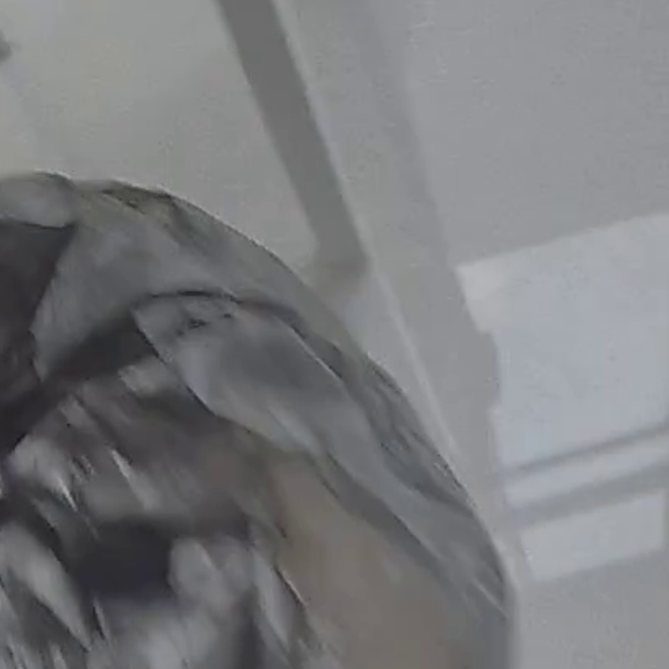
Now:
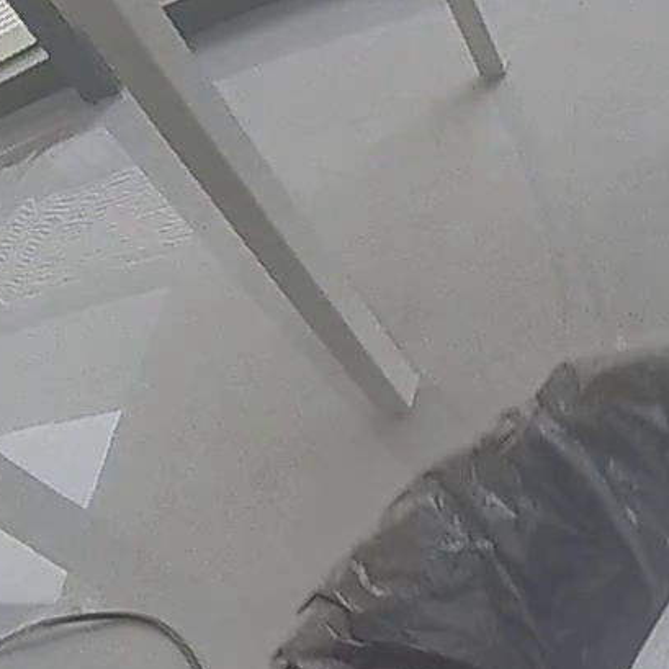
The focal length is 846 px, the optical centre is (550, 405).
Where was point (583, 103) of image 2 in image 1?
[68, 73]
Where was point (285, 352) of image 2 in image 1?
out of view
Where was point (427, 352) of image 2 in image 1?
out of view
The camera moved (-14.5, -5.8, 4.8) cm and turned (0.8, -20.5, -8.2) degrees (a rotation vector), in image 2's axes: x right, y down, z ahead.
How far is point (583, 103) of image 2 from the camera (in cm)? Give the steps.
Same point in image 1: (68, 73)
Lens distortion: too large to triangulate
Depth ≈ 67.4 cm
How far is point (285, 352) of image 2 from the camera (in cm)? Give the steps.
Same point in image 1: out of view, so can't triangulate
Depth ≈ 61.8 cm
